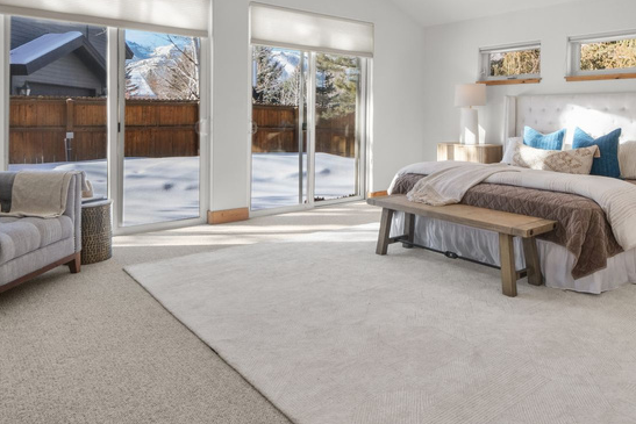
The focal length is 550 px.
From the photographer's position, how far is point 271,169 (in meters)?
6.00

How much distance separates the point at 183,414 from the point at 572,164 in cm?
349

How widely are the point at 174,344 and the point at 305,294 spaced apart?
848mm

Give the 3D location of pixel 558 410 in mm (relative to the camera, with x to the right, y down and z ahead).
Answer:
(880, 713, 1992)

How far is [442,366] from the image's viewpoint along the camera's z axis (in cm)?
238

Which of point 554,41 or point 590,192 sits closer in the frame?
point 590,192

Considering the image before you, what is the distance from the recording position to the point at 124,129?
4.92 meters

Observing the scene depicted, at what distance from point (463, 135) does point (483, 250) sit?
112 inches

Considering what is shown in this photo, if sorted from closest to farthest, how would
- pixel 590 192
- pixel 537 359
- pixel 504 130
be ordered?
pixel 537 359 < pixel 590 192 < pixel 504 130

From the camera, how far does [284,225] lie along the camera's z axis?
536cm

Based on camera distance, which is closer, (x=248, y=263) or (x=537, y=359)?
(x=537, y=359)

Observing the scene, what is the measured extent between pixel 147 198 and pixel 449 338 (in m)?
3.45

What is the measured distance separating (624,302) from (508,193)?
3.20 ft

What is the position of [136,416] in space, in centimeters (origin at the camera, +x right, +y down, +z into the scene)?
(-62, 71, 215)

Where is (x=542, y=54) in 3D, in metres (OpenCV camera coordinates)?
(2.39, -1.68, 5.38)

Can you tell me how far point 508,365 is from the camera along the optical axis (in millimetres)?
2348

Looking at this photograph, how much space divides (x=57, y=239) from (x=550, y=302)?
9.87 ft

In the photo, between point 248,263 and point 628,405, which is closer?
point 628,405

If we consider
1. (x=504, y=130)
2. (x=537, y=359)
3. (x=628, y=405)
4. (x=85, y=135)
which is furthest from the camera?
(x=504, y=130)

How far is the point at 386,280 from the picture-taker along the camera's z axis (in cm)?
357

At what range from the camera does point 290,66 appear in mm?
5850

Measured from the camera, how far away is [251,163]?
5705 millimetres

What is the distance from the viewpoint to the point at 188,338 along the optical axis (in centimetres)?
282
